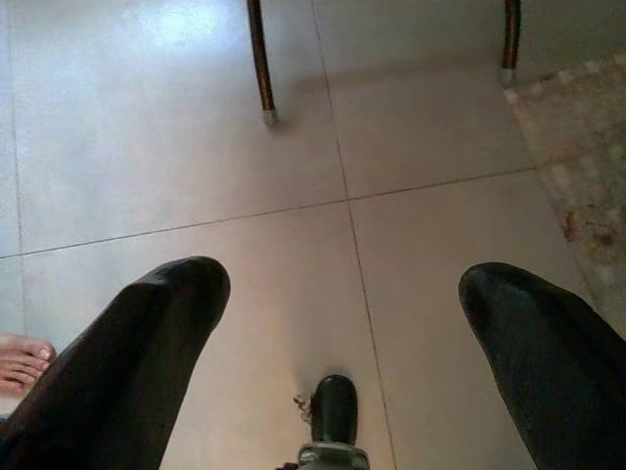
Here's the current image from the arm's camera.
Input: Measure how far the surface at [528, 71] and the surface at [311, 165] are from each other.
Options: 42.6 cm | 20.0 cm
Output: 42.6 cm
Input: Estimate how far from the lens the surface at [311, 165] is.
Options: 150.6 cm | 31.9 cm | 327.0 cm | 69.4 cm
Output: 69.4 cm
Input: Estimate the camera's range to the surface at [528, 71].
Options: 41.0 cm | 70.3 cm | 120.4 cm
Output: 70.3 cm
